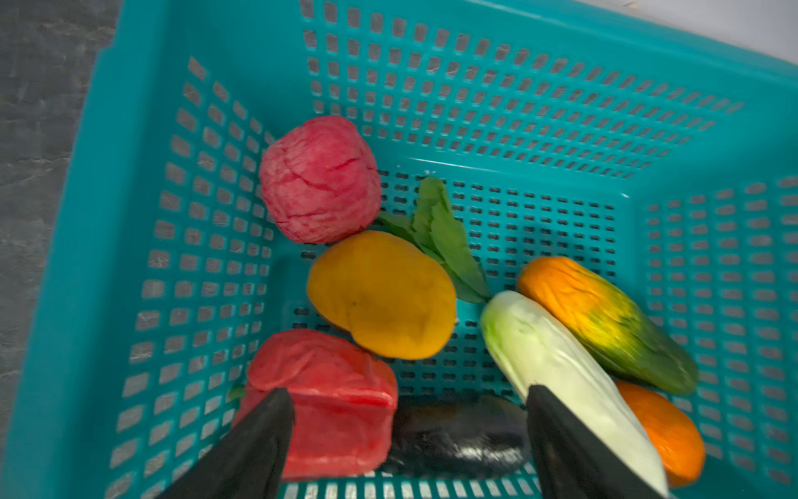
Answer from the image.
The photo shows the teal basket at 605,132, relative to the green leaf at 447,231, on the right.
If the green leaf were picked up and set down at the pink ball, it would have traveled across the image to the left.
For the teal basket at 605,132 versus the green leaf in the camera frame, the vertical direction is up.
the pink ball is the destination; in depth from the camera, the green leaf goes closer
